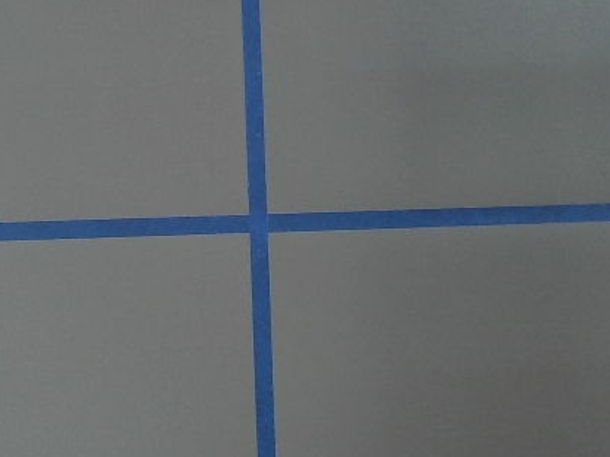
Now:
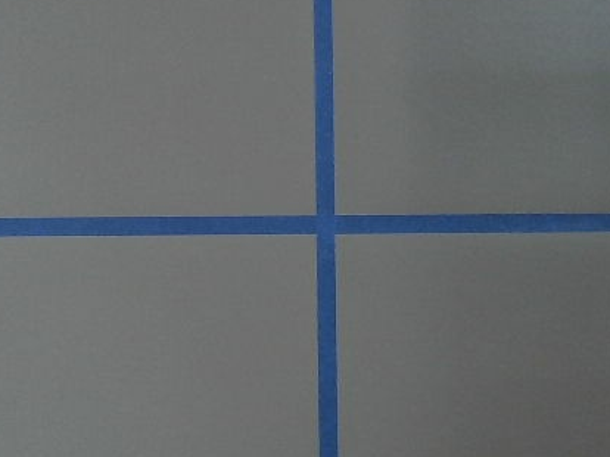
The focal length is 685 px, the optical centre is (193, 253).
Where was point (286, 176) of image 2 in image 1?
[218, 176]
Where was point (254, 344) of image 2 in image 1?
[190, 342]
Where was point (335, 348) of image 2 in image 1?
[270, 344]
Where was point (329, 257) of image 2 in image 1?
[262, 255]
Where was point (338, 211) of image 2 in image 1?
[270, 210]
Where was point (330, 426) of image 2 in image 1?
[267, 421]
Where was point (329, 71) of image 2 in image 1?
[258, 72]
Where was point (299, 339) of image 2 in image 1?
[235, 337]
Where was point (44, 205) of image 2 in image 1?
out of view
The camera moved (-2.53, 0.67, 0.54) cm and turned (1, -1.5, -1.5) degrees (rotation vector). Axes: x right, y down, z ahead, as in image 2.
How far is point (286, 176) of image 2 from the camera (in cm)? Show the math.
In image 1: (218, 176)
Lens distortion: small
Without the rotation = (218, 176) rotated by (-1, 1.5, 1.5) degrees = (238, 189)
Disparity in x = 238 - 286 = -48 px
Pixels from centre = 238 - 193 = 45 px
Depth = (focal length * move right - pixels from centre * move ahead) / disparity = (685 * (-2.53) - 45 * 0.54) / (-48) = (-1733.05 - 24.3) / (-48) = -1757.35 / (-48) = 36.6 cm
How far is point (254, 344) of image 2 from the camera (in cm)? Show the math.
In image 1: (190, 342)
Lens distortion: small
Without the rotation = (190, 342) rotated by (-1, 1.5, 1.5) degrees = (205, 354)
Disparity in x = 205 - 254 = -49 px
Pixels from centre = 205 - 193 = 12 px
Depth = (focal length * move right - pixels from centre * move ahead) / disparity = (685 * (-2.53) - 12 * 0.54) / (-49) = (-1733.05 - 6.48) / (-49) = -1739.53 / (-49) = 35.5 cm
